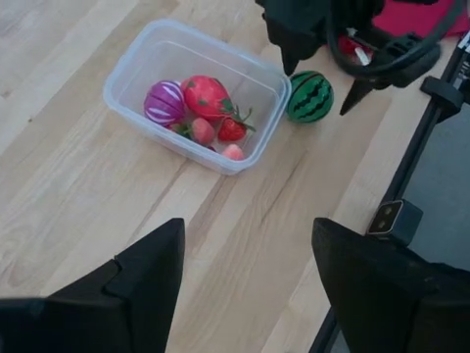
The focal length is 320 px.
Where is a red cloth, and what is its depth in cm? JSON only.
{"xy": [403, 18], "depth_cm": 45.4}
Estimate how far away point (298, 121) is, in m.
0.39
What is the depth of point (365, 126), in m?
0.42
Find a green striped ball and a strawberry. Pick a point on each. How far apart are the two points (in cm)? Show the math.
Green striped ball: pixel (310, 103), depth ~ 36.2 cm
Strawberry: pixel (204, 132), depth ~ 37.2 cm
Gap in the image plane ~ 12.7 cm
Depth gap = 37.2 - 36.2 = 1.0 cm
Distance = sqrt(gap in the image plane**2 + depth gap**2) = sqrt(12.7**2 + 1.0**2) = 12.7 cm
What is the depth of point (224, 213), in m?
0.37
